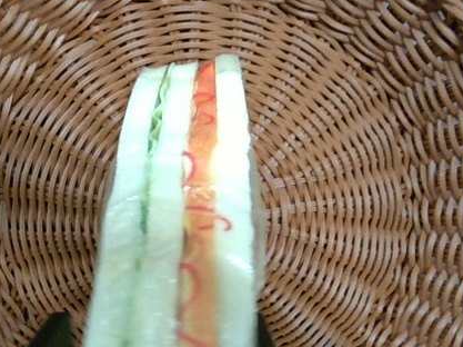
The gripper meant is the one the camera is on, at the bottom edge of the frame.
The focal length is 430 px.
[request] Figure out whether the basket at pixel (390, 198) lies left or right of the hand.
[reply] I'm going with right.
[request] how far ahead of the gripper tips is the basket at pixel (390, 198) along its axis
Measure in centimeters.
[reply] Still 6.3 cm.
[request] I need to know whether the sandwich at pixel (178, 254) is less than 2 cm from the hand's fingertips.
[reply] no
